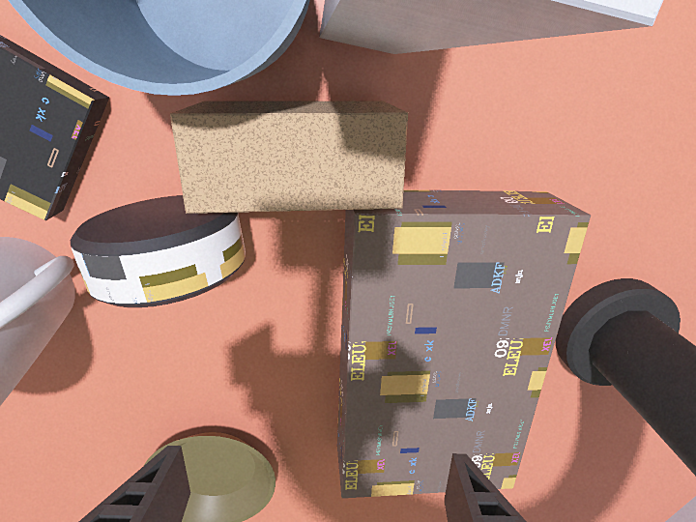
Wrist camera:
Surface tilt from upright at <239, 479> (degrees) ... 90
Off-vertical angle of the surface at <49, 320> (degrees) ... 5
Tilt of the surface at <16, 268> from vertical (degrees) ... 5
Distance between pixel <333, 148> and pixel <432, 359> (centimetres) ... 15
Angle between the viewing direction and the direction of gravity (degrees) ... 25
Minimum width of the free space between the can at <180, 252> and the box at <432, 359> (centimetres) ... 6
